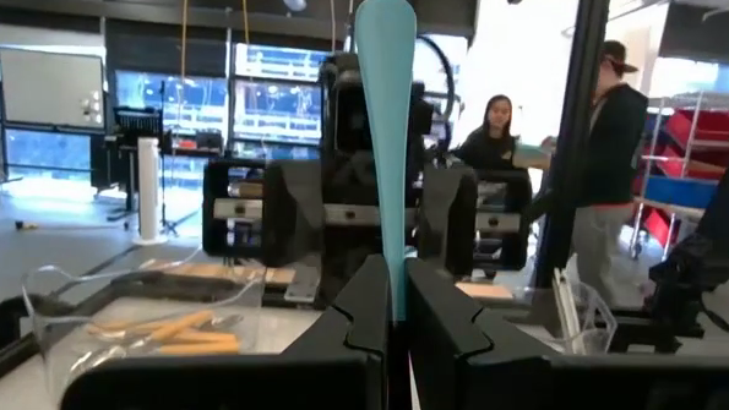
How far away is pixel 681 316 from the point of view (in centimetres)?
68.1

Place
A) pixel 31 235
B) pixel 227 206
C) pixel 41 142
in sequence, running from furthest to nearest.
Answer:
1. pixel 41 142
2. pixel 31 235
3. pixel 227 206

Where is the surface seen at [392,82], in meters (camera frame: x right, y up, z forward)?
(0.008, 0.033, 0.108)

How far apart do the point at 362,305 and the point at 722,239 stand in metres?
0.82

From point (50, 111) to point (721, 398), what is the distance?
17.697 ft

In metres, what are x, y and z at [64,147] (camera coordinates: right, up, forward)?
(-3.230, 0.619, 4.187)

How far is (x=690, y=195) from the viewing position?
3.07m

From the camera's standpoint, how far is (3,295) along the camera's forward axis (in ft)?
7.22

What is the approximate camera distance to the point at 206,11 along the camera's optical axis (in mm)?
4235

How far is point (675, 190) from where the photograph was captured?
3.18 metres

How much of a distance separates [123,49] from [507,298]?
4.89 meters

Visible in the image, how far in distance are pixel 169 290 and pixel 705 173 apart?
4455mm

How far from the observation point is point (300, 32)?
4.33 metres

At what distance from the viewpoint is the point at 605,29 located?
0.59 metres

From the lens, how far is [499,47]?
166.07 inches

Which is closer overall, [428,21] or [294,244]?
[294,244]

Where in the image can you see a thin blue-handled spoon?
[386, 130]

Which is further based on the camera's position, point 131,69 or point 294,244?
point 131,69
